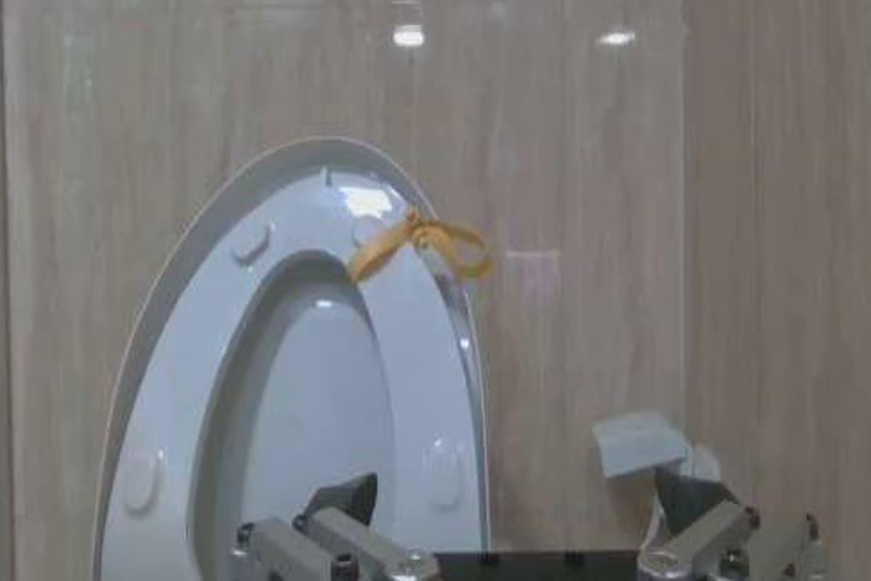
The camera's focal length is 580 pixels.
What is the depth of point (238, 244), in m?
0.633
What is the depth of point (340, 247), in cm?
63.1
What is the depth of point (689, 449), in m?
0.788
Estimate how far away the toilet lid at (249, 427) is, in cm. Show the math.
True size ≈ 39.1 cm
Opposite edges: (108, 429), (484, 424)
Size in the image = √((484 − 108)² + (429 − 424)²) = 376 px
Depth = focal length × true size / size in the image = 580 × 39.1 / 376 = 60.3 cm
